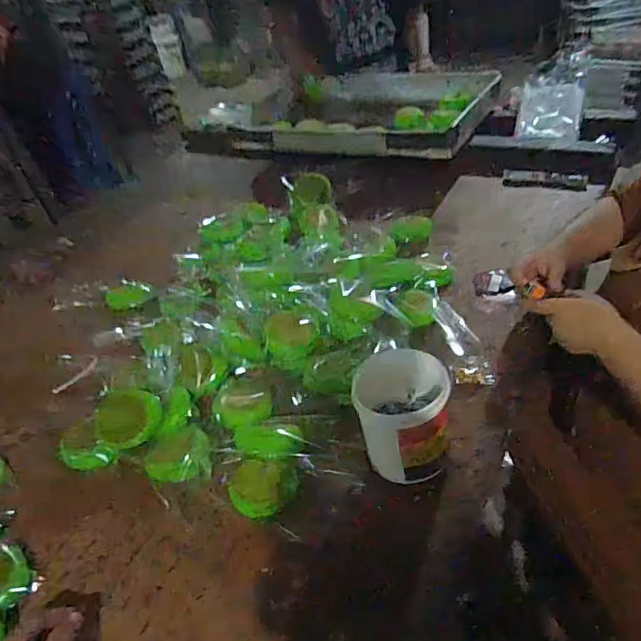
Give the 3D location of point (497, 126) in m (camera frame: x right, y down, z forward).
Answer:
(0.447, -0.475, 1.319)

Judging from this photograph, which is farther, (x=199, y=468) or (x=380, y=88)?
(x=380, y=88)

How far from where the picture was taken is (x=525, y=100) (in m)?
1.217

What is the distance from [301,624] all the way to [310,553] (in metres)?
0.076

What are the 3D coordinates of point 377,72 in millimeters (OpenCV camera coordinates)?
(175, -695, 1584)

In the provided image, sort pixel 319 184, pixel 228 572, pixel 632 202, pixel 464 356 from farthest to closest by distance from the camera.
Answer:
pixel 319 184, pixel 632 202, pixel 464 356, pixel 228 572

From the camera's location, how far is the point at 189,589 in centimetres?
53.9

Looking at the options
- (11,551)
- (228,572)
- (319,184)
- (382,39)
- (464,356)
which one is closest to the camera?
(228,572)

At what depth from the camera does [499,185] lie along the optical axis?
3.597 ft

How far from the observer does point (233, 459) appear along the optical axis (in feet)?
2.112

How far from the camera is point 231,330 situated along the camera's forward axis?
778mm

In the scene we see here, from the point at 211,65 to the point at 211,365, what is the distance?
1254 mm

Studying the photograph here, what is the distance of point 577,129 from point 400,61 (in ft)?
2.138

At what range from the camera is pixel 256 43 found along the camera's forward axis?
1.569m

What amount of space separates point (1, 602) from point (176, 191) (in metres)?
1.065

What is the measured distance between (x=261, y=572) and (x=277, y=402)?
0.775 ft

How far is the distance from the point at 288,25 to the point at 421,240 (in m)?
0.907

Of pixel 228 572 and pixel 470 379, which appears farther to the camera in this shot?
pixel 470 379

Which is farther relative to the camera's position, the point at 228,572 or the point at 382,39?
the point at 382,39

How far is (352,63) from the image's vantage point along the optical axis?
1.573 metres

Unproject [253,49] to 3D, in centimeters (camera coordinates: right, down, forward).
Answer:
(-17.0, -73.1, 158.5)

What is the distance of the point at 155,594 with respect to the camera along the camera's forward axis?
541 millimetres

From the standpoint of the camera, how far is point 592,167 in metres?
1.029
